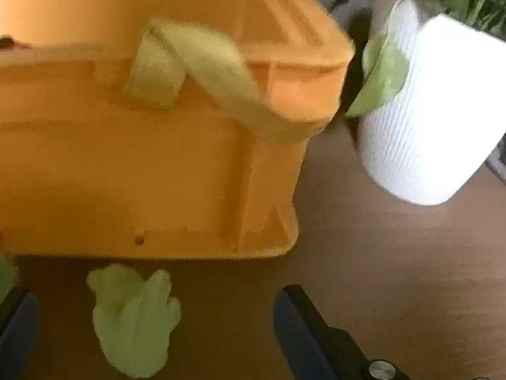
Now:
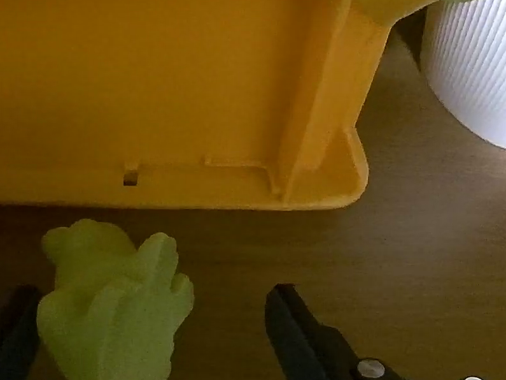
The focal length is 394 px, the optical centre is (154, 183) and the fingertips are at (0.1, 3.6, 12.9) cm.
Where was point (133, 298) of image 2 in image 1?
[145, 310]
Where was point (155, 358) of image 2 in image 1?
[158, 348]
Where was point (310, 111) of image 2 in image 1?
[249, 200]
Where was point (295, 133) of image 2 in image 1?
[242, 212]
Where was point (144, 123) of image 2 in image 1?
[149, 206]
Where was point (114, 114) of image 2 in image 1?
[131, 201]
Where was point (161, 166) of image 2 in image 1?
[158, 232]
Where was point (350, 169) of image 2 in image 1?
[282, 232]
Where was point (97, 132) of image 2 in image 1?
[119, 211]
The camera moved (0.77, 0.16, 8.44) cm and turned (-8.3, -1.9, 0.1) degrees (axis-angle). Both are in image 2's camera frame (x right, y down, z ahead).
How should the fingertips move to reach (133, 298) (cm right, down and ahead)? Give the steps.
Match in image 1: (145, 310)
Lens distortion: small
With the camera's turn undone = (145, 310) rotated by (8.3, 1.9, -0.1) degrees = (158, 249)
Shift in y = 249 − 298 = -49 px
Pixels from centre = 249 − 183 = 66 px
Depth = (focal length × move down − pixels from centre × move ahead) ÷ shift = (394 × 0.16 − 66 × 8.44) ÷ (-49) = (63.04 − 557.04) ÷ (-49) = -494 ÷ (-49) = 10.1 cm
Right of the camera = (x − centre x) × depth ÷ focal length = (133 − 154) × 10.1 ÷ 394 = -0.5 cm
Down from the camera = (y − centre y) × depth ÷ focal length = (298 − 183) × 10.1 ÷ 394 = 2.9 cm
From the fingertips = (right, down, depth) − fingertips = (-0.5, 2.9, 10.1) − (0.1, 3.6, 12.9) = (-0.6, -0.7, -2.8) cm
Would closing now pinch that exact spot? maybe
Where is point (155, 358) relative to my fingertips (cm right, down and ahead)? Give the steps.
Match in image 1: (158, 348)
Lens distortion: large, but it mostly cancels out here
With the camera's turn undone = (158, 348) rotated by (8.3, 1.9, -0.1) degrees = (171, 284)
Shift in y = 284 − 358 = -74 px
Pixels from centre = 284 − 183 = 101 px
Depth = (focal length × move down − pixels from centre × move ahead) ÷ shift = (394 × 0.16 − 101 × 8.44) ÷ (-74) = (63.04 − 852.44) ÷ (-74) = -789.4 ÷ (-74) = 10.7 cm
Right of the camera ≈ 0.0 cm
Down from the camera ≈ 5.1 cm
From the fingertips = (right, down, depth) − fingertips = (0.0, 5.1, 10.7) − (0.1, 3.6, 12.9) = (-0.1, 1.5, -2.2) cm
Would closing now pinch that exact spot? maybe
